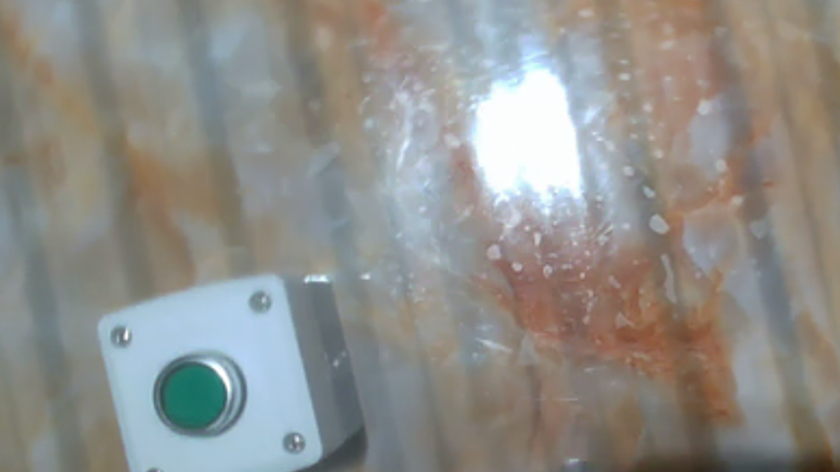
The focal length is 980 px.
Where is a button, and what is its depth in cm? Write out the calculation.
Pixel: (198, 392)
Edge pixels: (156, 395), (241, 395)
Span in pixels = 241 - 156 = 85 px
Actual span ~ 3.0 cm
Depth = focal length * actual span / span in pixels = 980 * 3.0 / 85 = 34.6 cm
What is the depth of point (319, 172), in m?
0.437
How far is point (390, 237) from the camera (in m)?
0.436
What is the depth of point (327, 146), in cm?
43.7
